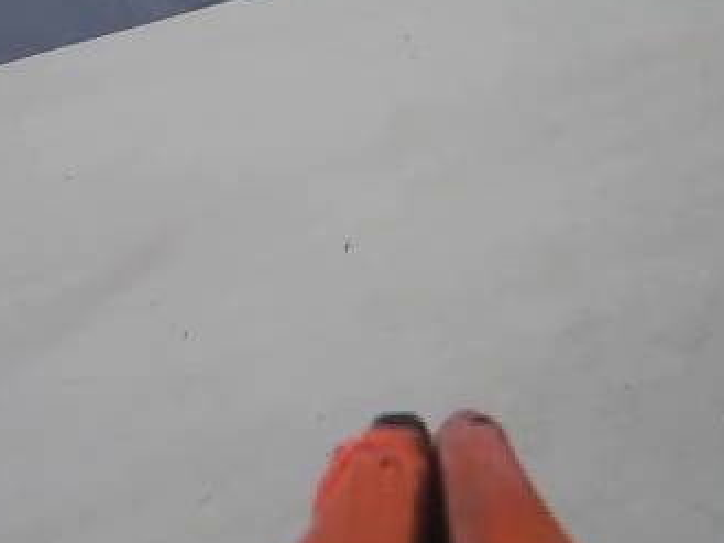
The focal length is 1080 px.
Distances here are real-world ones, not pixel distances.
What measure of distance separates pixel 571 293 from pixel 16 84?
0.368m

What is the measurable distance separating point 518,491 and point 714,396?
1.159 feet

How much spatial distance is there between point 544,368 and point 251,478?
127mm

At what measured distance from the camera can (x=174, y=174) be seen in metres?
0.575

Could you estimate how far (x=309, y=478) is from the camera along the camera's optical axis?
439 mm

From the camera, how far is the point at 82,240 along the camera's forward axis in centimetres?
55.4

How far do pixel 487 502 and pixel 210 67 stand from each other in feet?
1.850

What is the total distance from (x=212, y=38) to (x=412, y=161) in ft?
0.580

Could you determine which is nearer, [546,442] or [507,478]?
[507,478]

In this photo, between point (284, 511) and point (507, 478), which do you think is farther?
point (284, 511)

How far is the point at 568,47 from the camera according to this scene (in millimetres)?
587

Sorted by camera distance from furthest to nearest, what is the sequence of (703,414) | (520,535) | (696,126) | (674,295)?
(696,126) > (674,295) > (703,414) > (520,535)

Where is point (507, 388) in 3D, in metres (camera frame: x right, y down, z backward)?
(0.060, 0.048, -0.449)

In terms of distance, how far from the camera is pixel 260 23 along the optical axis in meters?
0.655

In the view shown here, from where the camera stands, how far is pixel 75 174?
589 millimetres

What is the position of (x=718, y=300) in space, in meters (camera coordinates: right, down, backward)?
(0.152, 0.012, -0.458)

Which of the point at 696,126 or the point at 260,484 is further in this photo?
the point at 696,126

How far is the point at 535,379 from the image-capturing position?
0.449 metres

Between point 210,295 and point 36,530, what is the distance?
126 millimetres

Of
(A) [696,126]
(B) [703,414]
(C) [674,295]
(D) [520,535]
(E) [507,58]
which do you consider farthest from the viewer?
(E) [507,58]

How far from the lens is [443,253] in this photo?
1.652 ft

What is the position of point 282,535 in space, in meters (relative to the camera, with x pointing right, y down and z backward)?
(-0.030, 0.100, -0.425)

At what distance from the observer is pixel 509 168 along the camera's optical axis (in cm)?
53.4
